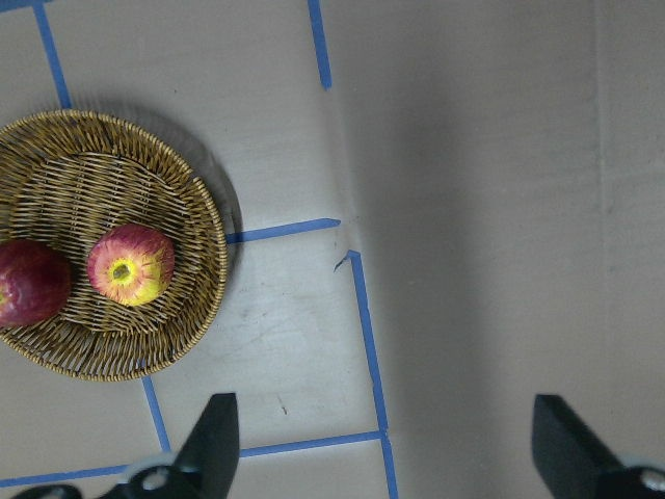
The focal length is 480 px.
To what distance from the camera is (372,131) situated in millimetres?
438

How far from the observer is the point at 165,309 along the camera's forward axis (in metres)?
0.475

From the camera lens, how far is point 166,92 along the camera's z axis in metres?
0.432

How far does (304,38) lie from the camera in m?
0.420

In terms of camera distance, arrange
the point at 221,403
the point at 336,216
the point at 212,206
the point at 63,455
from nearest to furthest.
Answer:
the point at 221,403 → the point at 212,206 → the point at 336,216 → the point at 63,455

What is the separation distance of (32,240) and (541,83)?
1.566 feet

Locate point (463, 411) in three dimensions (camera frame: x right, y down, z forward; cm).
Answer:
(13.2, 17.0, 50.1)

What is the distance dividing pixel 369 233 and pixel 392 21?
18.8 centimetres

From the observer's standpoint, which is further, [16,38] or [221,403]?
[16,38]

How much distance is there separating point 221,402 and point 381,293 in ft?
1.123

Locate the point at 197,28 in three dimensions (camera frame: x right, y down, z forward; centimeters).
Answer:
(-12.2, -19.2, 41.9)

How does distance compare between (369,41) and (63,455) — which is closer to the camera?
(369,41)

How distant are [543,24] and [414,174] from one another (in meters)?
0.168

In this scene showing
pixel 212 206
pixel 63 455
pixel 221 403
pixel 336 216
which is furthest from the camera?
pixel 63 455

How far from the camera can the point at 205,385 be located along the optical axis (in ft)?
1.632

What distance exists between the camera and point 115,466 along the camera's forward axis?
0.521 m

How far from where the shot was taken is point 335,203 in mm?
453

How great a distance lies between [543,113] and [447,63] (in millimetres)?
99

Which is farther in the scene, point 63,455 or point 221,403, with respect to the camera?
point 63,455

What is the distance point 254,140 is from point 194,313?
0.569 feet

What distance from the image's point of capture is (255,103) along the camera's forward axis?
433mm

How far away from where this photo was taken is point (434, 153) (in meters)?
0.441

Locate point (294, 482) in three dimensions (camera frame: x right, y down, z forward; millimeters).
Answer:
(-47, 256, 524)
